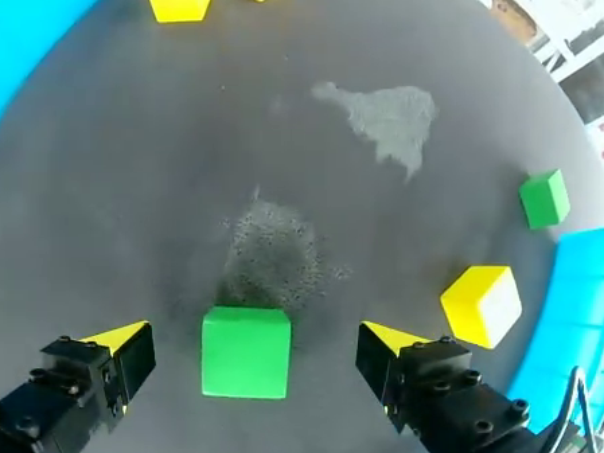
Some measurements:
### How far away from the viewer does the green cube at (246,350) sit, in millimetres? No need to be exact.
80 mm

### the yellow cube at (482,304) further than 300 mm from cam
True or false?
False

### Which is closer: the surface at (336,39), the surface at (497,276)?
The surface at (497,276)

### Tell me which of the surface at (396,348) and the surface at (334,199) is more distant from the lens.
The surface at (334,199)

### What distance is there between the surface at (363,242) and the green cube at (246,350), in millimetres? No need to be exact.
71 mm

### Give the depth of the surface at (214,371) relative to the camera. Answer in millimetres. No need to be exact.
77 mm

